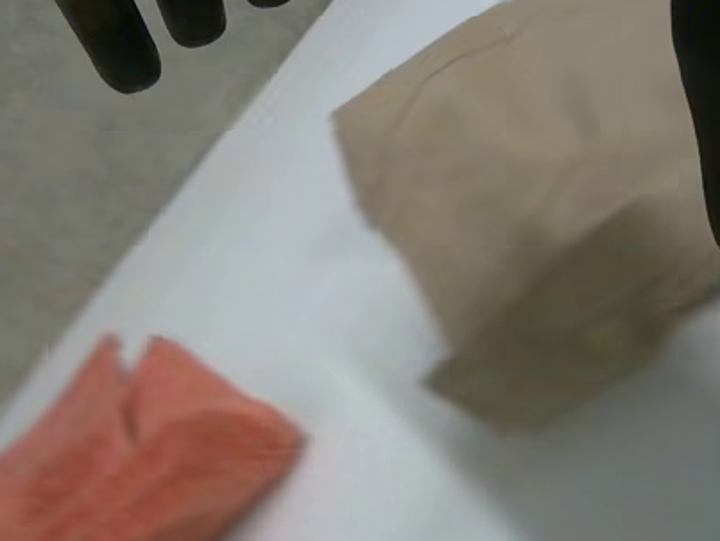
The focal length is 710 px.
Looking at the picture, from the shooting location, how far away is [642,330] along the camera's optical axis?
24.0cm

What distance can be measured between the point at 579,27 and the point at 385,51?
205mm

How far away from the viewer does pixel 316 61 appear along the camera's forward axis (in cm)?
64.4

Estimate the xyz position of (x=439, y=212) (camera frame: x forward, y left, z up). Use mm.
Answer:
(353, -40, 30)

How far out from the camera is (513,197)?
1.060ft

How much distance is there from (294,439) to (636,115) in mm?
209

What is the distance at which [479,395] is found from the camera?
0.27 meters

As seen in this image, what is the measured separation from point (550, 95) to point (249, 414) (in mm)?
210

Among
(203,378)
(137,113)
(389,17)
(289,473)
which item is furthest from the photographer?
(137,113)

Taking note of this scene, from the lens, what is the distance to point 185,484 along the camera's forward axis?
32.2cm

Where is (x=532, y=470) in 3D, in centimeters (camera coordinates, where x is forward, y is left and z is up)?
(24.0, -5.9, -6.7)

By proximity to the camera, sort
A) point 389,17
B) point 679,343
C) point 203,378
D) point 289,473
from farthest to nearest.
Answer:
1. point 389,17
2. point 203,378
3. point 289,473
4. point 679,343

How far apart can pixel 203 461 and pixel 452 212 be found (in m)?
0.16

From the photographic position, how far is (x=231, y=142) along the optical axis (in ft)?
2.27

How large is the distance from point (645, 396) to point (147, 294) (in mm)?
471

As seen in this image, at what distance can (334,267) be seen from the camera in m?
0.40

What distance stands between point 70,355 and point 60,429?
127 millimetres

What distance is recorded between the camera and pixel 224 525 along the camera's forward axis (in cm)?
34.1

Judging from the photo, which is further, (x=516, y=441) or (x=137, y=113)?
(x=137, y=113)

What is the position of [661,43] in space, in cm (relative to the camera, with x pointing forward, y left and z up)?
(31.0, -13.9, 10.4)

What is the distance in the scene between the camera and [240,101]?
2.383ft

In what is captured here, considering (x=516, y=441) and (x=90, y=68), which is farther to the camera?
(x=90, y=68)

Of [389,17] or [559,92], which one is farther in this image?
[389,17]
